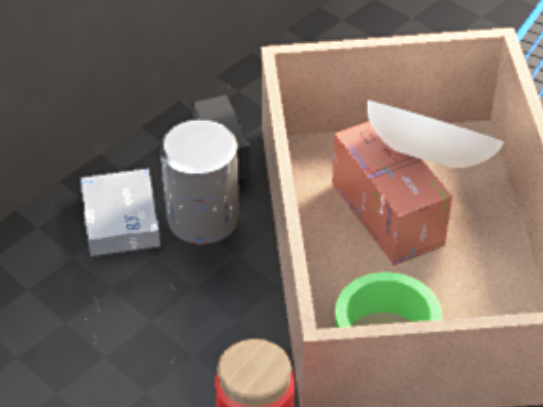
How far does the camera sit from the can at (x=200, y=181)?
1.181 m.
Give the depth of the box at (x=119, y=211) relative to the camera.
1.248 m.
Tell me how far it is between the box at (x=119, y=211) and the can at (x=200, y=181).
0.113 m.
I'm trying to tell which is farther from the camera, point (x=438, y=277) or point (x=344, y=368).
Point (x=438, y=277).
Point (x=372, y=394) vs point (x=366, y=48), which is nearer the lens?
Point (x=372, y=394).
